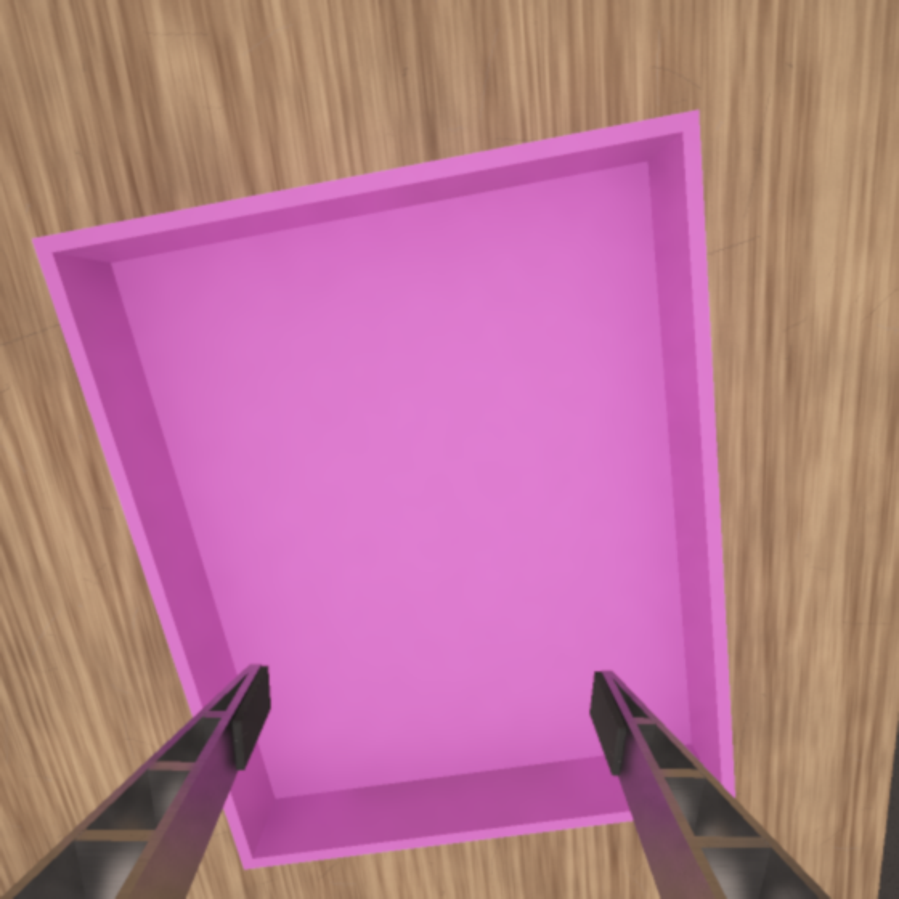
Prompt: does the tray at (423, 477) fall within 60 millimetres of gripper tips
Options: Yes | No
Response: No

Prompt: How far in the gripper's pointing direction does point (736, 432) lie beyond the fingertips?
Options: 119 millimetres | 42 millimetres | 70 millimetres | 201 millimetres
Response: 119 millimetres

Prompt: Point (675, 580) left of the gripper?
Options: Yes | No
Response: No

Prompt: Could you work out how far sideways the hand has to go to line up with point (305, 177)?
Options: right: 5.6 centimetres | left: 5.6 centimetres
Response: left: 5.6 centimetres

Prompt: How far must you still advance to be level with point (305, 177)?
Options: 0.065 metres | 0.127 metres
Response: 0.127 metres

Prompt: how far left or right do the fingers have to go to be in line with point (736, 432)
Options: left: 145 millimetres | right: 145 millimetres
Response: right: 145 millimetres

